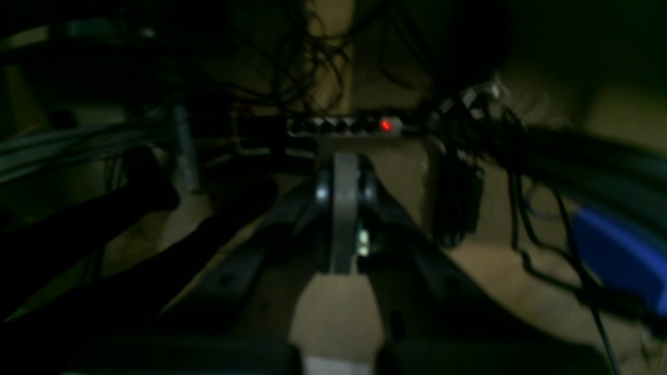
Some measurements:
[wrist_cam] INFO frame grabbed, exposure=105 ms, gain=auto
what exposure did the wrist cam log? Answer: 105 ms
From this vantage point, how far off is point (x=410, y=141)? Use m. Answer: 0.838
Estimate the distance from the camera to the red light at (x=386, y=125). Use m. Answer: 0.740
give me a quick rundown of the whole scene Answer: It's a very dark, blurry view looking past dark gripper parts at a cluttered tan surface. Loose cables run around a strip-like device and a black block, and there's a blue object off to the right.
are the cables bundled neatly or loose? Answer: They're loose and tangled.
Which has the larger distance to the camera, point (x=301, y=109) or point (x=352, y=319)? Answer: point (x=352, y=319)
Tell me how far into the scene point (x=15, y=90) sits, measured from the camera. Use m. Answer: 0.860
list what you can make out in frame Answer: Dark gripper parts, tangled thin cables, a strip-like device, a black block on a cable, and something blue at the right edge.
